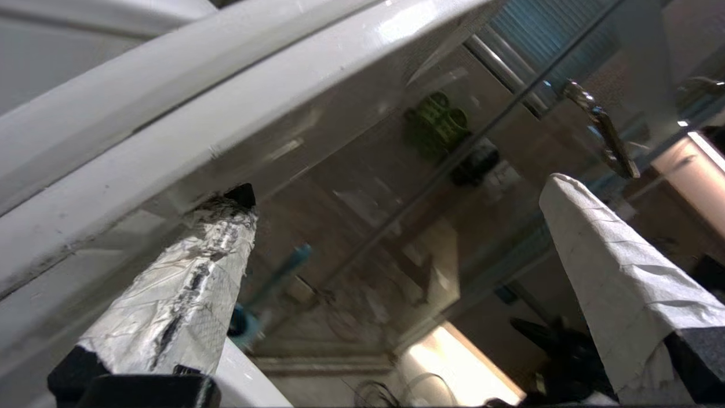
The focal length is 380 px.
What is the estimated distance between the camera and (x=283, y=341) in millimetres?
966

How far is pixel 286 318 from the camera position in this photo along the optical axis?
2.835 ft

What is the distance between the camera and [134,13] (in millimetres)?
311

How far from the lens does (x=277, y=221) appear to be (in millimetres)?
832

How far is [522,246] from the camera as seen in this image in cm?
127.9

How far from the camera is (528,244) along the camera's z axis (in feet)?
4.16

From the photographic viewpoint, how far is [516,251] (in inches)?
50.72

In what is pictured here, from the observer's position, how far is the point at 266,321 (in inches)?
34.22
